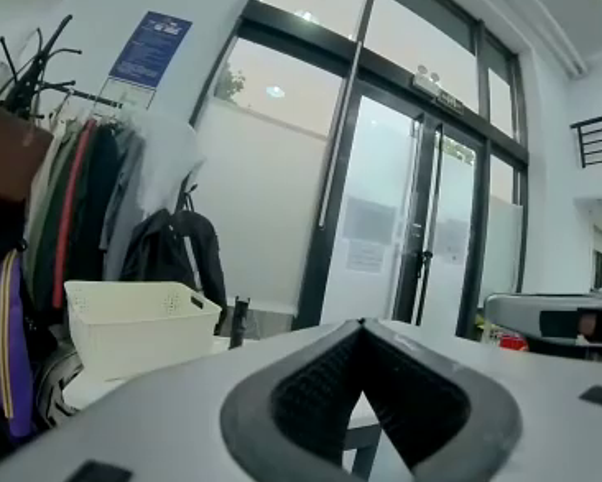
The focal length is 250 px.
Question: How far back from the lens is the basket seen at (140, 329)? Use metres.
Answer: ~0.49 meters

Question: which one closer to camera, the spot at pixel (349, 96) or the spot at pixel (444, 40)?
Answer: the spot at pixel (349, 96)

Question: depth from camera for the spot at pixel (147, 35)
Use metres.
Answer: ~0.99 meters

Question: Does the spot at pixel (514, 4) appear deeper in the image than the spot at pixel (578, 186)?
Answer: no

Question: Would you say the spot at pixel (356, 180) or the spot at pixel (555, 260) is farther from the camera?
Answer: the spot at pixel (555, 260)

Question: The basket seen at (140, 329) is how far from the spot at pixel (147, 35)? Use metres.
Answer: ~1.43 meters

